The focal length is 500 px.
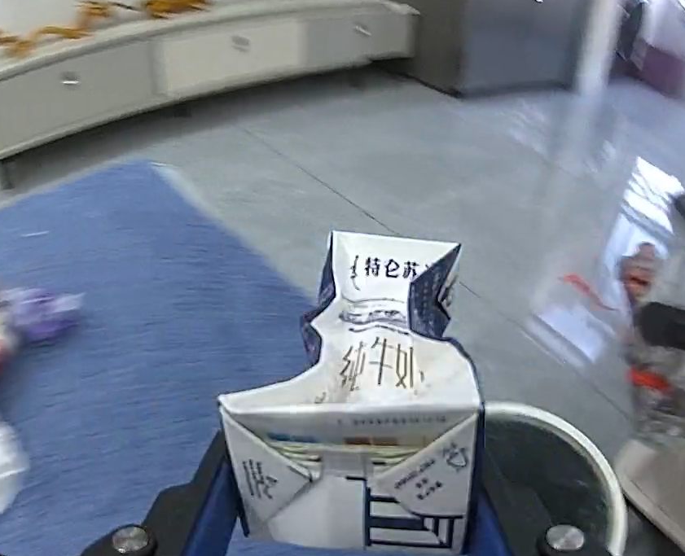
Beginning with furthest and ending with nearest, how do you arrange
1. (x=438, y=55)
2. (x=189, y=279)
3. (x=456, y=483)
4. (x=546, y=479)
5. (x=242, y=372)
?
(x=438, y=55) > (x=546, y=479) > (x=189, y=279) > (x=242, y=372) > (x=456, y=483)

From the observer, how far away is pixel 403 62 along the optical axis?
223.1cm

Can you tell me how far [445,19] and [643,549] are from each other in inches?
80.96

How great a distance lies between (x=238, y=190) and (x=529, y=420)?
1.074m

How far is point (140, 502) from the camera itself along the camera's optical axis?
0.220 meters

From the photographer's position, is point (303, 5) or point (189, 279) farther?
point (303, 5)

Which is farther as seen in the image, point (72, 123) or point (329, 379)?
point (72, 123)

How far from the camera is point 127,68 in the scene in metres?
1.469

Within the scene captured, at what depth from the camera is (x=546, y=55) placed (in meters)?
2.263

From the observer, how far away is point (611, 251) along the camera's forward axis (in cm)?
125.1

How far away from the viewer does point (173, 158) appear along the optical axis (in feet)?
5.027

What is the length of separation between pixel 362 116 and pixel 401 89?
1.400 feet

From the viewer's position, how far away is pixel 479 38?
76.95 inches

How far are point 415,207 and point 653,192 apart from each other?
1009 mm

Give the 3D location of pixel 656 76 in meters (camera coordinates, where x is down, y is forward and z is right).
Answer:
(-1.498, 2.888, 2.246)

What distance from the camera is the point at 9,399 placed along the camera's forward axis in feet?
0.847

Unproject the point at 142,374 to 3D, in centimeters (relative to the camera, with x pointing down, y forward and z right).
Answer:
(5.7, 28.2, -12.1)

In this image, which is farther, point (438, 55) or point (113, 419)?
point (438, 55)

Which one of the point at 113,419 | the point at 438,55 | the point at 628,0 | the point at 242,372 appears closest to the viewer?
the point at 113,419

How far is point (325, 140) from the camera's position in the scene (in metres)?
1.660

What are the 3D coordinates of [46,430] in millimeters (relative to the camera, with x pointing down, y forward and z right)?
(86, 245, -173)

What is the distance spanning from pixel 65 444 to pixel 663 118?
3187 mm

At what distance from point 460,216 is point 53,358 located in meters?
1.175
